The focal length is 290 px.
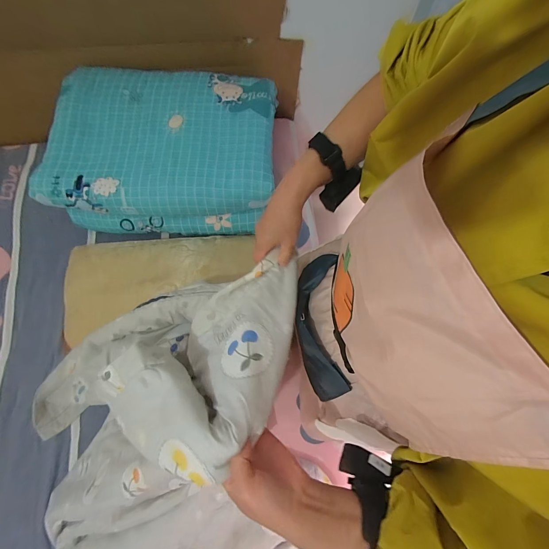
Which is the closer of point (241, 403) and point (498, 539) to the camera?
point (498, 539)

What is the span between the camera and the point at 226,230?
87.7cm

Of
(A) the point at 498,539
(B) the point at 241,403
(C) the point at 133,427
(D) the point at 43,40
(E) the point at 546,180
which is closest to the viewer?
(E) the point at 546,180

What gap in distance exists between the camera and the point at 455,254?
0.521 feet

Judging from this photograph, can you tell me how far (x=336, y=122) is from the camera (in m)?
0.369

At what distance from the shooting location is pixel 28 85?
34.88 inches

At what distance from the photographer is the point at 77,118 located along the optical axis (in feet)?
2.599

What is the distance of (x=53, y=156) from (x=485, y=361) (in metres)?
0.976

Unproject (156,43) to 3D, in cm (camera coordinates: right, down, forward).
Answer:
(-33.1, -65.1, 80.6)

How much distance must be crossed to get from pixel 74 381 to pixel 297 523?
0.731m

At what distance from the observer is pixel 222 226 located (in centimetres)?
85.7

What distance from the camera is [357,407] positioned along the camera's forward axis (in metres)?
0.375

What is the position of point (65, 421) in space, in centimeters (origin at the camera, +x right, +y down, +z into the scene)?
(-57.9, 40.8, 79.4)

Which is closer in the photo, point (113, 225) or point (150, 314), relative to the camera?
point (150, 314)

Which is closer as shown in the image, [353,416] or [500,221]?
[500,221]

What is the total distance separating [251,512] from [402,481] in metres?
0.145

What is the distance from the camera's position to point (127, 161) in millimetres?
773

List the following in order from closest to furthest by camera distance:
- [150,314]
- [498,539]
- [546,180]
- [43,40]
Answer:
[546,180], [498,539], [150,314], [43,40]

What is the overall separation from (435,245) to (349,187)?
27.1cm

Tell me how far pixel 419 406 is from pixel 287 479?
6.36 inches

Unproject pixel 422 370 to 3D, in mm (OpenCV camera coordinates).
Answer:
(106, 69, 205)

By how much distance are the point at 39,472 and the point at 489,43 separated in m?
1.167

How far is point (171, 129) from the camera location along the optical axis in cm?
78.4
